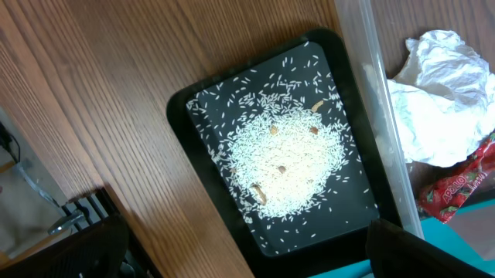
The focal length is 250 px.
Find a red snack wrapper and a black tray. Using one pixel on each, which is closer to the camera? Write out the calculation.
Red snack wrapper: pixel (444, 196), depth ≈ 27.0 cm
Black tray: pixel (339, 251), depth ≈ 32.8 cm
Comparison: 27.0 < 32.8
Answer: red snack wrapper
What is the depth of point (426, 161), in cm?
26.9
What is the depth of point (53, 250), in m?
0.064
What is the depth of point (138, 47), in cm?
28.0
